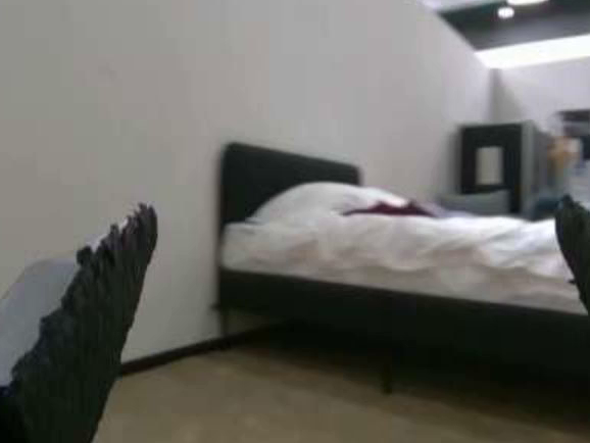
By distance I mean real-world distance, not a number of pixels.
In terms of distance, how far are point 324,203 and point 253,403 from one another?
946 millimetres

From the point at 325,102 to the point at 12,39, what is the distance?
2.02m

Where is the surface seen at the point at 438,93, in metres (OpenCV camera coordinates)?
(1.486, -0.998, 5.054)

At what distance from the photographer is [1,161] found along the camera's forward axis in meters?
1.80

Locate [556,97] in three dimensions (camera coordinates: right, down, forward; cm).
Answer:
(348.1, -124.2, 641.3)

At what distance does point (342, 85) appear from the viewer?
3614 millimetres

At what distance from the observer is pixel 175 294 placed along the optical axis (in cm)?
241.3

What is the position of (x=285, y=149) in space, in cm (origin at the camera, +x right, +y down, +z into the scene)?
(-5.0, -33.9, 308.0)

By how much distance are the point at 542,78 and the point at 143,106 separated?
5.97 meters

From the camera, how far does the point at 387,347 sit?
2.11 m

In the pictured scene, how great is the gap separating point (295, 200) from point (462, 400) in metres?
1.17

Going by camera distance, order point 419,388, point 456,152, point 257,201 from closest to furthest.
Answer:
point 419,388 → point 257,201 → point 456,152

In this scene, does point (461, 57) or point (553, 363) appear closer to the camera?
point (553, 363)

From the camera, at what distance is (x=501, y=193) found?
5039 mm

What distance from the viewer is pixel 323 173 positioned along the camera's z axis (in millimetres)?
3354

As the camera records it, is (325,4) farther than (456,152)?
No

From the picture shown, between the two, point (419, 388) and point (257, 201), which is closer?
point (419, 388)

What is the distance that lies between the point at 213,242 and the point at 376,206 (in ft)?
2.77

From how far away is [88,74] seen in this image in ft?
6.74

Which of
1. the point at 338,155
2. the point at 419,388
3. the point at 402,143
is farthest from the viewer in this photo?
the point at 402,143

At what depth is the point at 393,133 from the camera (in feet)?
13.95

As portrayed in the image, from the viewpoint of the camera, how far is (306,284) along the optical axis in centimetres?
229.4

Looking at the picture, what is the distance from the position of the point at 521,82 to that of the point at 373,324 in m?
5.67
